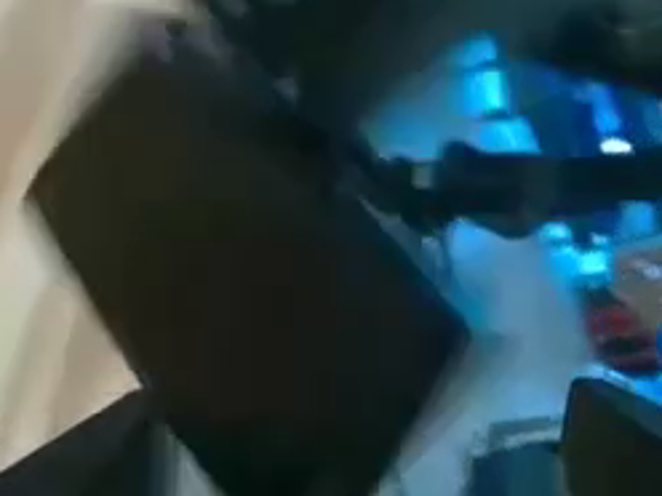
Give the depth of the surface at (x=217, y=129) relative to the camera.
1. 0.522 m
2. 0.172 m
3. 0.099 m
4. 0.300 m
3
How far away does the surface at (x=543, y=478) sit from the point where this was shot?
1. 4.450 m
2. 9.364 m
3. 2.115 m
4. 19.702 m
3
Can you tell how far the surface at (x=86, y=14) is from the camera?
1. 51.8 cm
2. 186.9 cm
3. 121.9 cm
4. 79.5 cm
1
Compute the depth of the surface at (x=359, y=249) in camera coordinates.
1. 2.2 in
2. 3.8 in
2
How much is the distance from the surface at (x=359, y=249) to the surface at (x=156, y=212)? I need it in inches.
1.0 in
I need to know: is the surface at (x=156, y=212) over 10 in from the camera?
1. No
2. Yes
1
